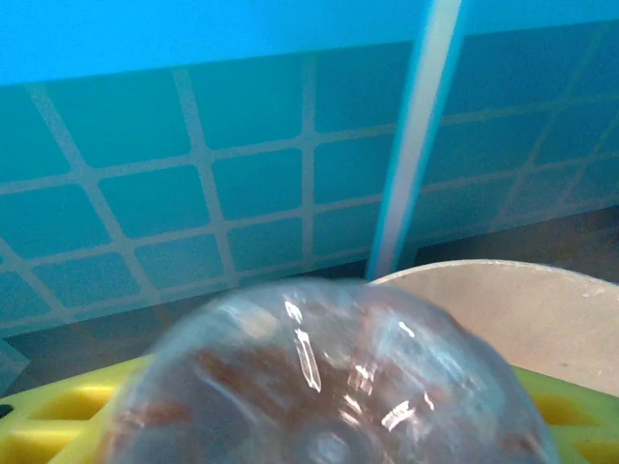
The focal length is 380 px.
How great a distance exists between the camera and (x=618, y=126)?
0.568 feet

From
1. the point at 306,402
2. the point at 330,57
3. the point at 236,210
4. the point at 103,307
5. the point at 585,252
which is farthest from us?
the point at 585,252

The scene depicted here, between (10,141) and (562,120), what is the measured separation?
0.204m

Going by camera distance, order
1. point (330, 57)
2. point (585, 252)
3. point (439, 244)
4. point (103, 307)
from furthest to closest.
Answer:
point (585, 252) → point (439, 244) → point (103, 307) → point (330, 57)

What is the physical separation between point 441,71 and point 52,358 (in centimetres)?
22.2

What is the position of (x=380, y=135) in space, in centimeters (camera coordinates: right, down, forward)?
(2.7, -3.6, 14.2)

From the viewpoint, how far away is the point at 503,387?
0.070m

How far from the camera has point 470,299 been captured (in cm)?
20.3

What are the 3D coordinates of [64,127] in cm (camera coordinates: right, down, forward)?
(-7.2, -3.1, 10.9)

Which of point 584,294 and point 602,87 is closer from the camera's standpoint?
point 602,87

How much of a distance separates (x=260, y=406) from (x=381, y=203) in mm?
116

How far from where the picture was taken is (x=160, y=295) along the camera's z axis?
0.176 m

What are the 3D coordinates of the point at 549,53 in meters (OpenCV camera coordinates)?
(0.087, -0.064, 0.134)

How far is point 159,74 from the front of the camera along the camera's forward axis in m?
0.106

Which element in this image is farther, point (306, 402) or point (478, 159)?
point (478, 159)

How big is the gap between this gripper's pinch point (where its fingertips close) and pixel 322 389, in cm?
1.8

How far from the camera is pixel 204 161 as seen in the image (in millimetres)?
130

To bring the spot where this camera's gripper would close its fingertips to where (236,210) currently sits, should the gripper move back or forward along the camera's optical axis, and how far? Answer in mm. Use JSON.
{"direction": "forward", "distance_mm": 57}

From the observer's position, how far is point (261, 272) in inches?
7.22

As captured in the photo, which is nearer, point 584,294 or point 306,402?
point 306,402

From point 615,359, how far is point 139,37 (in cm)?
26.2

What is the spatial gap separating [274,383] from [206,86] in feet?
0.280

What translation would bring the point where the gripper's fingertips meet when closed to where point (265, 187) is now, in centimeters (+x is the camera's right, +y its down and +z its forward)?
(-1.8, -5.1, 5.2)

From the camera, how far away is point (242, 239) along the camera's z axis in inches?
6.42

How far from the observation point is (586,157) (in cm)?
18.4

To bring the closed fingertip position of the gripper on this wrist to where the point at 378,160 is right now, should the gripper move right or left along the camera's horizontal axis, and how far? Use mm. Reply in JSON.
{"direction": "right", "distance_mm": 26}

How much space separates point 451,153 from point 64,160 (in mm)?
143
